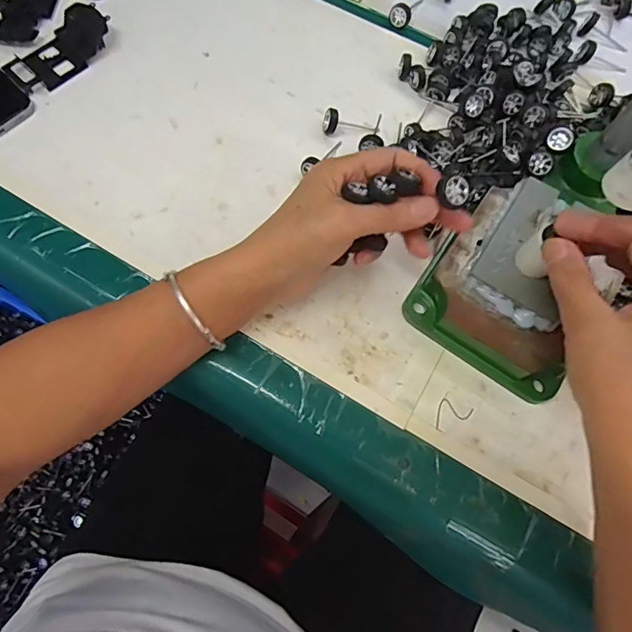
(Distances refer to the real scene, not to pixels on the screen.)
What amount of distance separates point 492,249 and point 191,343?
0.702 ft

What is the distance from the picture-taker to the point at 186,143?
399 millimetres

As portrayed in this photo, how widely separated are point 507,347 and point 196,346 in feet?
0.671

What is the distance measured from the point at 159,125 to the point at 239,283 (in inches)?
7.74

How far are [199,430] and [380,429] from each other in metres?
0.247

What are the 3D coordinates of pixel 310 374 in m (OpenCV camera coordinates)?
(-0.004, 0.041, 0.346)

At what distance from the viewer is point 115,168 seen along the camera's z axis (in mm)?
383

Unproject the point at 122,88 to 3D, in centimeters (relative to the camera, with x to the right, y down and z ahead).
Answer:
(-16.7, -19.6, 40.3)

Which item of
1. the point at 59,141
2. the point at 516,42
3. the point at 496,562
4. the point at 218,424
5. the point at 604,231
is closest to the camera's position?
the point at 604,231

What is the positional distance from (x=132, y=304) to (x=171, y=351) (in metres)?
0.038

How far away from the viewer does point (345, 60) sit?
442 millimetres

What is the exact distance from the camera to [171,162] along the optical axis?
0.393 metres

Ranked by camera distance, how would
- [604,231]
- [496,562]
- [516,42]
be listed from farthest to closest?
[516,42] > [496,562] > [604,231]

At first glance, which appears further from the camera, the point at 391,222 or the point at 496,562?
the point at 496,562

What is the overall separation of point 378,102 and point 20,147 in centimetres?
30.8

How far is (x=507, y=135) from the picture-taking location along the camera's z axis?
39.5 cm

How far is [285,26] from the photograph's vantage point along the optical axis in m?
0.456

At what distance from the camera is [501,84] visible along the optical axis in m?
0.405

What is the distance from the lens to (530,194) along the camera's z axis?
0.360 m

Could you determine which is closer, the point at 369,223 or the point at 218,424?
the point at 369,223

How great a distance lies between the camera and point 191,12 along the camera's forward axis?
0.446 meters

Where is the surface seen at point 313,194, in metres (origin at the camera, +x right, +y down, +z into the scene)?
(-0.002, -0.074, 0.296)

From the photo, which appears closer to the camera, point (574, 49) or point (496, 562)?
point (496, 562)
